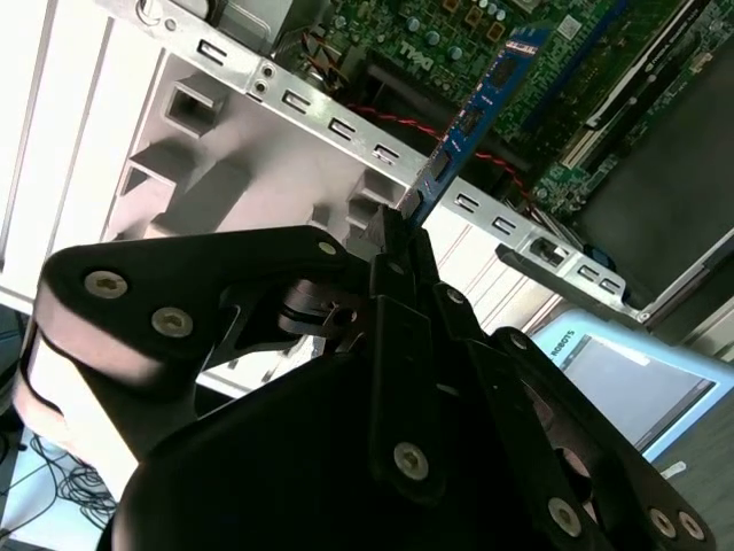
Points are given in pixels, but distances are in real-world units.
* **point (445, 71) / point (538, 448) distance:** 0.303 metres.
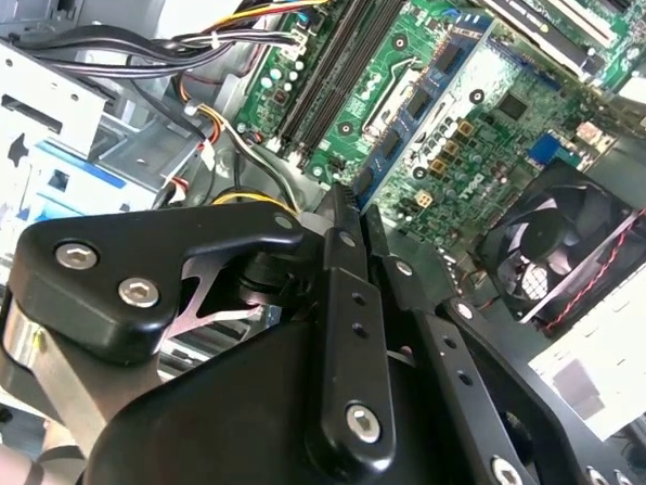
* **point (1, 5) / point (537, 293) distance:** 0.370 metres.
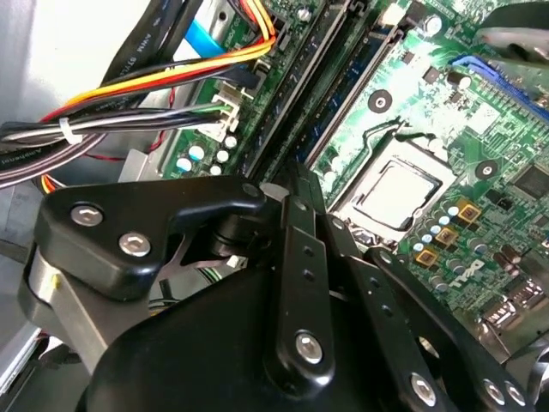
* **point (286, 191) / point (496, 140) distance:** 0.122 metres.
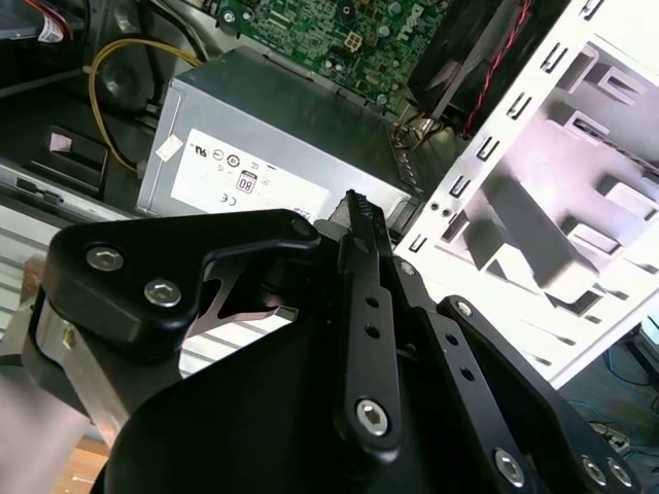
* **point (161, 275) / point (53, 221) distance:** 0.185 metres.
